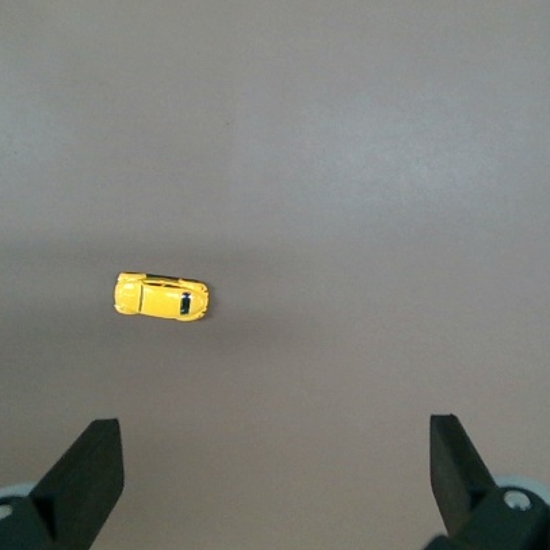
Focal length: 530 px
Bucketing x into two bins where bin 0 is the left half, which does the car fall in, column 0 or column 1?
column 0
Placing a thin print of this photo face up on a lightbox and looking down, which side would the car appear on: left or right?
left
